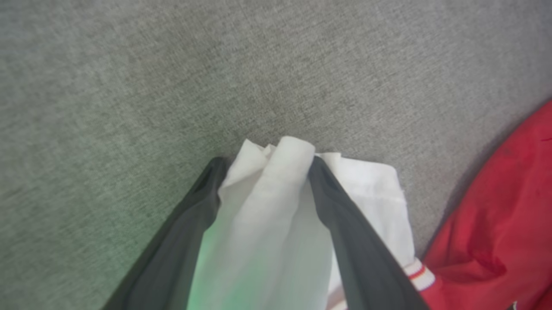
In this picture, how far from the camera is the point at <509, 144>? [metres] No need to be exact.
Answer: around 0.12 metres
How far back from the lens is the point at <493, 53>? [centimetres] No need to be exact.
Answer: around 11 centimetres
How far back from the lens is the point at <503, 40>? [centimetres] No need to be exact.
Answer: around 11 centimetres
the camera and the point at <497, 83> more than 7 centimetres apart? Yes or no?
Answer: yes
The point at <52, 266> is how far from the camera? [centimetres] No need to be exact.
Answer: around 8 centimetres
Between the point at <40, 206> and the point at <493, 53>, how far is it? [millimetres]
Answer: around 228 millimetres
